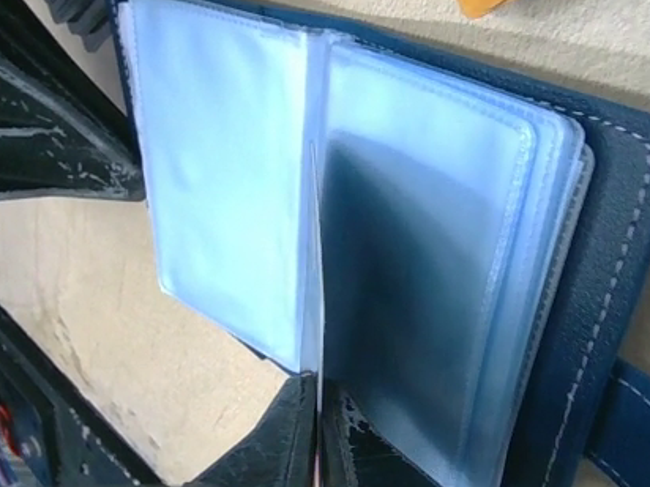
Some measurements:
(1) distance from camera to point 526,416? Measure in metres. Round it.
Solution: It's about 0.13 m away.
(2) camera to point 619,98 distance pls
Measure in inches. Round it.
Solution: The depth is 4 in.
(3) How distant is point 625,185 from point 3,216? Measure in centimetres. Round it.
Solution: Roughly 35 cm.
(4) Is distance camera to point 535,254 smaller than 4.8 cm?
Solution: Nope
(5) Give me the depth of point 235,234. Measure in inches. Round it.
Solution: Somewhere near 7 in.
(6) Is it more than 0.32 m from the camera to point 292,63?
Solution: Nope
